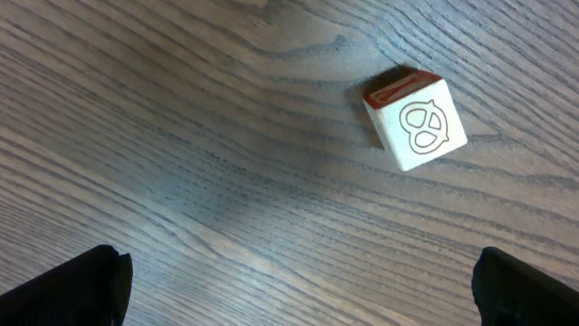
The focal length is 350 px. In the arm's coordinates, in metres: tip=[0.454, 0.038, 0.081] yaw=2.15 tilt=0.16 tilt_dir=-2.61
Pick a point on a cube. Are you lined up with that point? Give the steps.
Cube: pixel (412, 110)
Spot straight below the gripper: (287, 161)
Gap right in the picture ≈ 0.051 m
Gap up in the picture ≈ 0.034 m
Picture right, in the arm's axes = (cos(yaw), sin(yaw)) = (cos(2.15), sin(2.15)) = (-0.547, 0.837)
Picture up, in the arm's axes = (-sin(yaw), cos(yaw)) = (-0.837, -0.547)
Move = gap right × picture right + gap up × picture up = 0.051 × (-0.547, 0.837) + 0.034 × (-0.837, -0.547) = (-0.056, 0.024) m
New position = tip + move = (0.454, 0.038) + (-0.056, 0.024) = (0.398, 0.062) m
Length of the move = √((-0.056)² + 0.024²) = 0.061 m
Lined up (within 0.02 m)? 0.061 ≥ 0.02, so no
